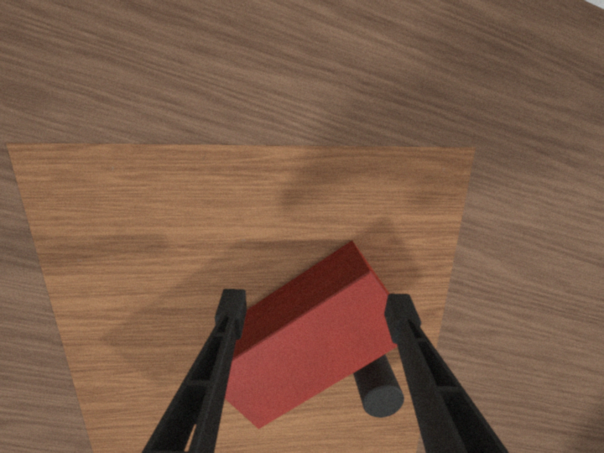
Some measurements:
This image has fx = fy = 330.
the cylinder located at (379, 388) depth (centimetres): 20.8
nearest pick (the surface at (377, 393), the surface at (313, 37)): surface at (313, 37)
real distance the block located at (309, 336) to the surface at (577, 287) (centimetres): 20.5
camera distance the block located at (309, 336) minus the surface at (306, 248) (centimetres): -2.9
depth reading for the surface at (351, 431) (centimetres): 27.3
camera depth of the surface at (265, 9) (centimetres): 16.6
